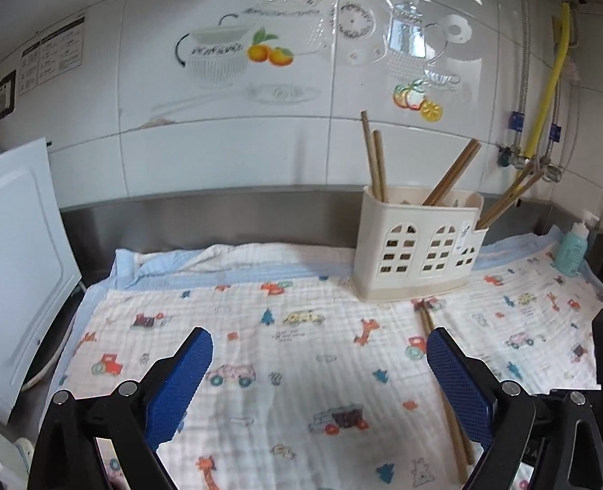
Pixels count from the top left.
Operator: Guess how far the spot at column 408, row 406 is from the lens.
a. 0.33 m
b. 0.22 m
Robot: b
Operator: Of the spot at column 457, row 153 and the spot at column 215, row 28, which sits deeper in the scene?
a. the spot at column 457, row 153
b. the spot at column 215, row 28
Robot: a
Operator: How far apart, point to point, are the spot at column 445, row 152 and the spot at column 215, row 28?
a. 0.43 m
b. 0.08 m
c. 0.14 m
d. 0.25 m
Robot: a
